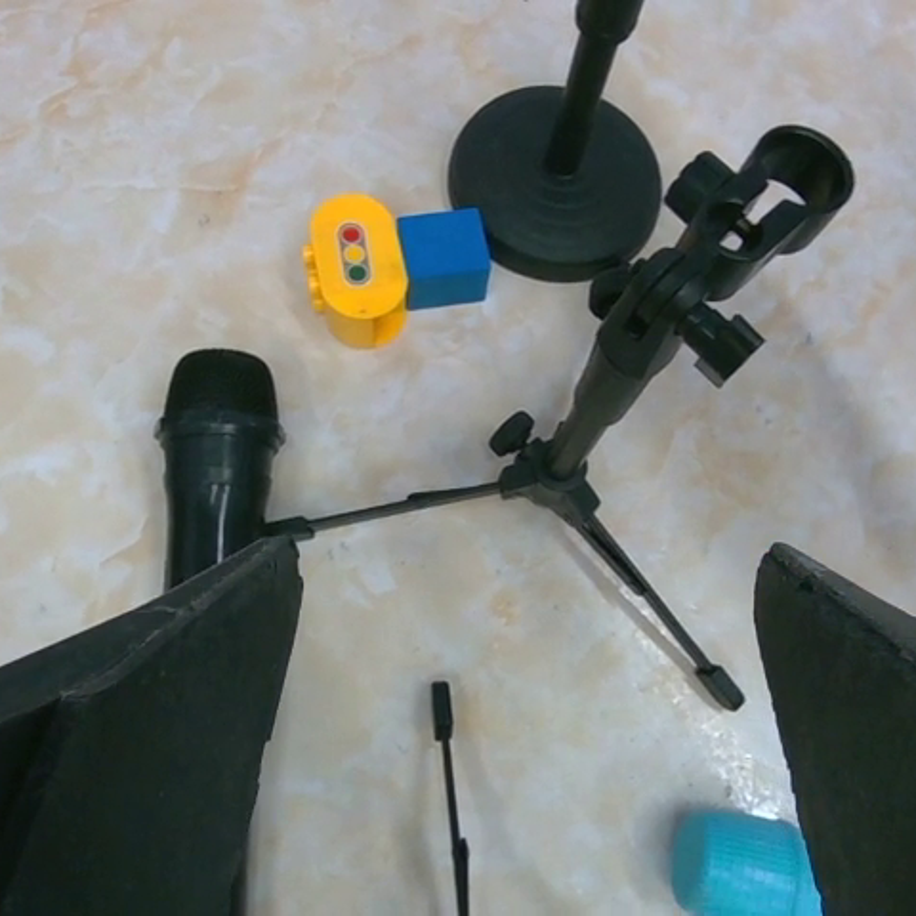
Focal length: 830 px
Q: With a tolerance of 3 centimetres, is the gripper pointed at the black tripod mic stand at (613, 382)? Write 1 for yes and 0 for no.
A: 0
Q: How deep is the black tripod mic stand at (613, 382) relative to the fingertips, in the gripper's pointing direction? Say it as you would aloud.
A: Nine centimetres
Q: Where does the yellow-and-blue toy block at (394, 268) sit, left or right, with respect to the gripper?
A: Left
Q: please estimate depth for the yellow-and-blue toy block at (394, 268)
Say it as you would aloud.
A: Thirty-seven centimetres
